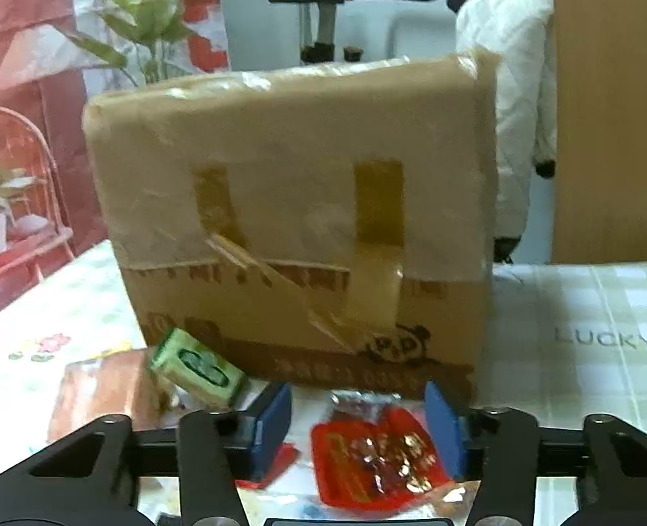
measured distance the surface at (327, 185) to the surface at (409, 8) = 137.6 cm
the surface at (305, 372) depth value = 35.6 cm
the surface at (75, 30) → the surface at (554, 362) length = 111.3 cm
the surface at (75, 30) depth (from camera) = 89.2 cm
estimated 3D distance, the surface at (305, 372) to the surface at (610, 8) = 55.8 cm
